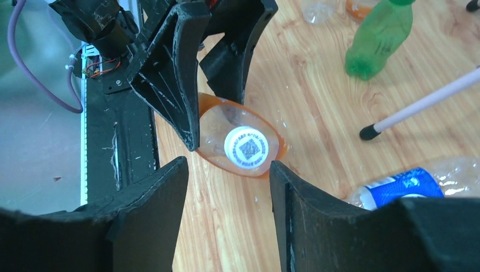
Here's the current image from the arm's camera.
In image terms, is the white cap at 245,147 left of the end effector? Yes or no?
No.

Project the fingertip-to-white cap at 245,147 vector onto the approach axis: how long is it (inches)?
Around 0.8 in to go.

